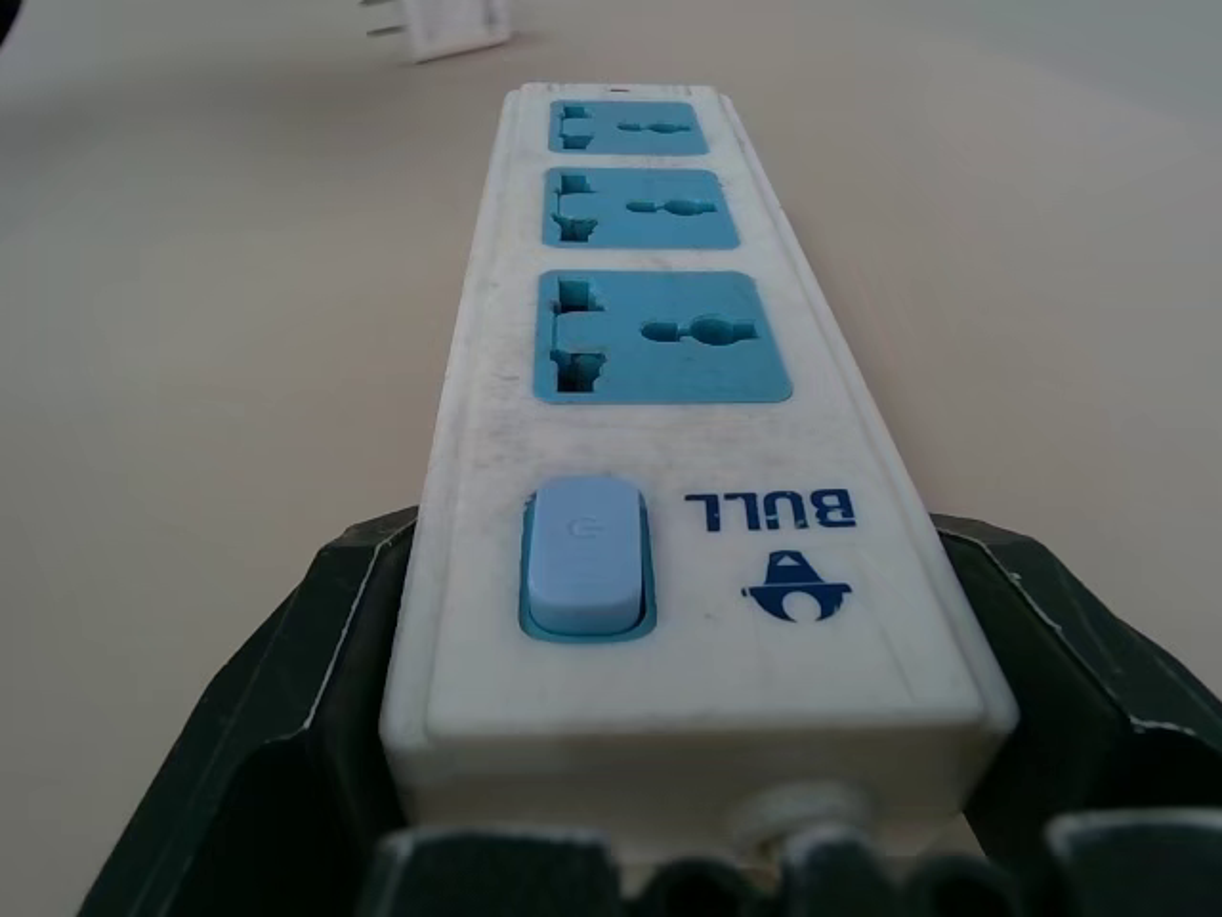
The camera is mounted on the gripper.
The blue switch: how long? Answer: About 1.6 cm.
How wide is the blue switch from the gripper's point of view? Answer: About 1.1 cm.
